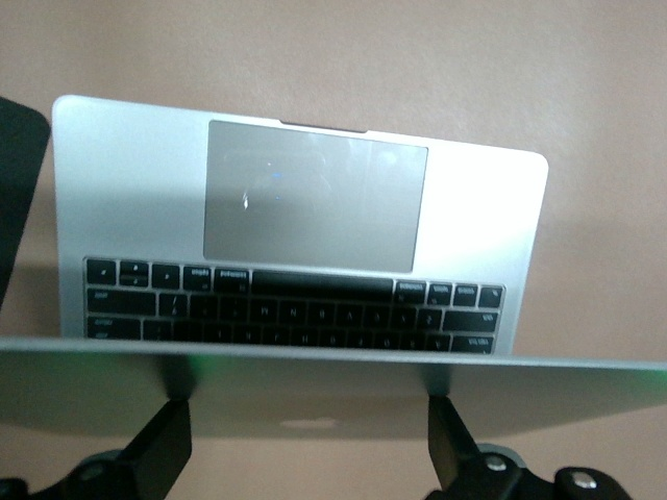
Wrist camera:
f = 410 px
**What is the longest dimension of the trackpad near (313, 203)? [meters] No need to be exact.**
Around 0.13 meters, longest side.

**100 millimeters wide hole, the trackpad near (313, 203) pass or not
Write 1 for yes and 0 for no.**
1

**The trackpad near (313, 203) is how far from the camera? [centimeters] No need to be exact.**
25 centimeters, roughly.

